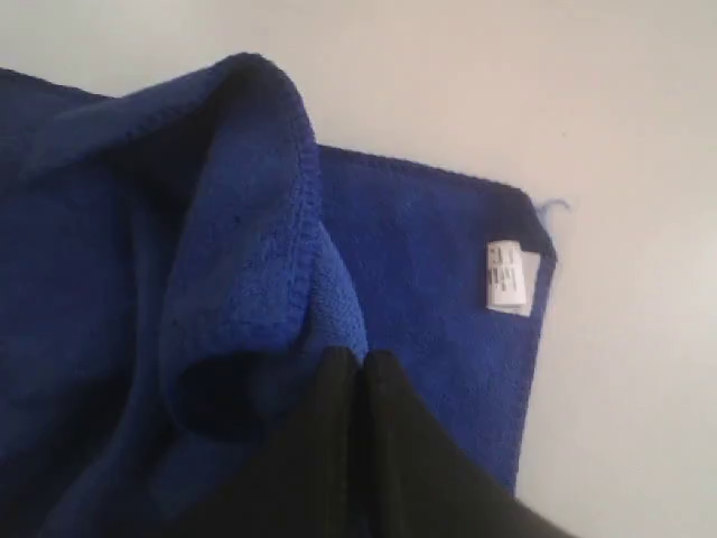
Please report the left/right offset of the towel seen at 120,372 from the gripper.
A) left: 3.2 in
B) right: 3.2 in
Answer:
A)
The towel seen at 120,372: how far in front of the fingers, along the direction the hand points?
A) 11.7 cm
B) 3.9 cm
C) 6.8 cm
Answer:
C)
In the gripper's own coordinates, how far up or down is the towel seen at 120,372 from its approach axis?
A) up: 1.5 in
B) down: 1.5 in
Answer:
B)
